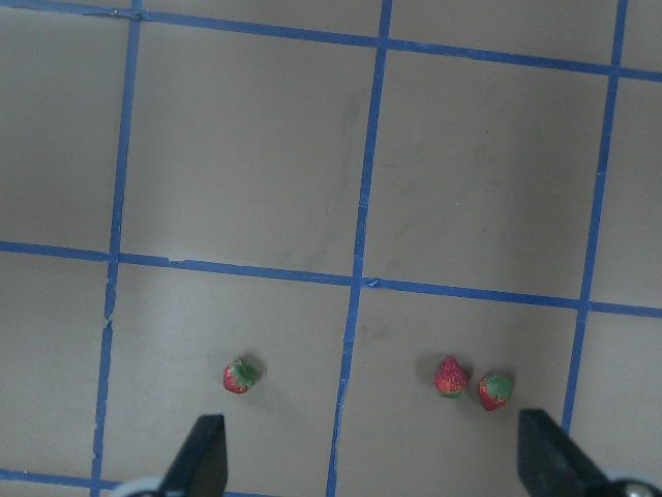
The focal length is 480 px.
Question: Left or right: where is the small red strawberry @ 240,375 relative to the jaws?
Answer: That's left.

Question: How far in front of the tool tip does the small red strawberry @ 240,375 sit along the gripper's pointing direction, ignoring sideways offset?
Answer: Approximately 29.8 cm.

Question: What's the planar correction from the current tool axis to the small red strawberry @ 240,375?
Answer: It's 10.5 cm left and 9.6 cm down.

